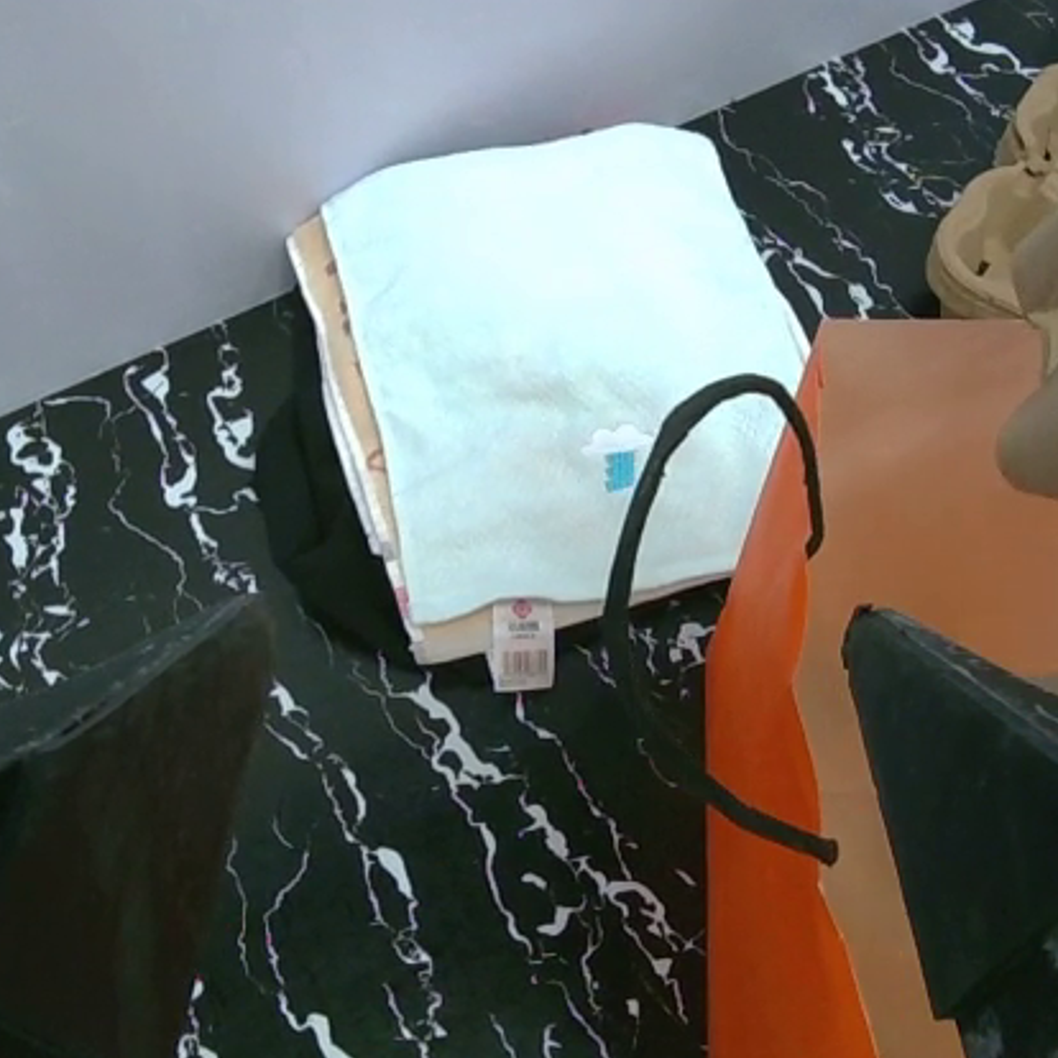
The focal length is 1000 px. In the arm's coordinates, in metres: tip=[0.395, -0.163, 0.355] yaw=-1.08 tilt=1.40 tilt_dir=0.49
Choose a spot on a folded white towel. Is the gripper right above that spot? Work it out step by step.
Folded white towel: pixel (522, 366)
Where the gripper would land: (558, 936)
Offset right in the picture ≈ -0.023 m
Offset up in the picture ≈ 0.277 m
Picture right, in the arm's axes = (cos(yaw), sin(yaw)) = (cos(-1.08), sin(-1.08)) = (0.471, -0.882)
Picture up, in the arm's axes = (-sin(yaw), cos(yaw)) = (0.882, 0.471)
Move = offset right × picture right + offset up × picture up = -0.023 × (0.471, -0.882) + 0.277 × (0.882, 0.471) = (0.233, 0.151) m
Goal = tip + move = (0.395, -0.163) + (0.233, 0.151) = (0.628, -0.012) m
Distance to move = √(0.233² + 0.151²) = 0.278 m
Lined up (within 0.02 m)? 0.278 ≥ 0.02, so no
